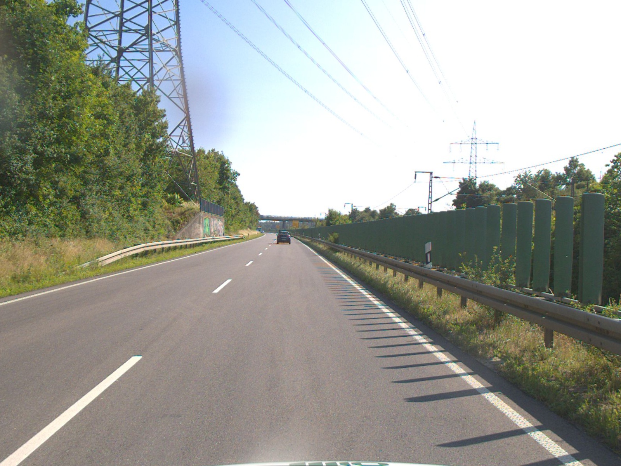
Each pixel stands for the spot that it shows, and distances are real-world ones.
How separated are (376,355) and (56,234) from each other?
69.9ft

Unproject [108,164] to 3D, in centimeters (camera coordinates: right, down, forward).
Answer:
(-1049, -339, 3240)

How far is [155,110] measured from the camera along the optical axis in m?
46.2

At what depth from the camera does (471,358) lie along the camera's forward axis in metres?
7.83

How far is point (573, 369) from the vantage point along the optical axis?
6972 millimetres

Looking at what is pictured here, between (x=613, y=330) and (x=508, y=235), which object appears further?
(x=508, y=235)

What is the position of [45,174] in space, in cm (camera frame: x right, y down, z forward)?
(-1069, -226, 2525)

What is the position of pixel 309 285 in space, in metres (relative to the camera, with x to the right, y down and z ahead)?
(-0.02, 1.43, 18.00)

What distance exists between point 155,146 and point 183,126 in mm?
17510

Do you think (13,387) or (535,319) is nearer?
(13,387)

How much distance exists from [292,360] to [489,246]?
4535mm

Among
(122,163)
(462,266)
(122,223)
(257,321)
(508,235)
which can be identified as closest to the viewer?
(508,235)

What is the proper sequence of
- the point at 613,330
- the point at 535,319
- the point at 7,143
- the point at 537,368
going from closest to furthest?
the point at 613,330 → the point at 537,368 → the point at 535,319 → the point at 7,143

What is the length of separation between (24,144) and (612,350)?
21.3 metres

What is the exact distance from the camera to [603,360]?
6.76 metres

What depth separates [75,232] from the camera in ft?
94.6

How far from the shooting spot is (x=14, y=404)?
539 centimetres

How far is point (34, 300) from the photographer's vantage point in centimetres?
1296

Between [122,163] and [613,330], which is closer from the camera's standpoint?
[613,330]

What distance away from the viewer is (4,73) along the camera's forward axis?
73.0 ft

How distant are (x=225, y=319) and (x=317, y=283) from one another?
319 inches

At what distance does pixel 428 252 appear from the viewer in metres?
13.8

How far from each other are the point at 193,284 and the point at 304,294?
3.96 metres
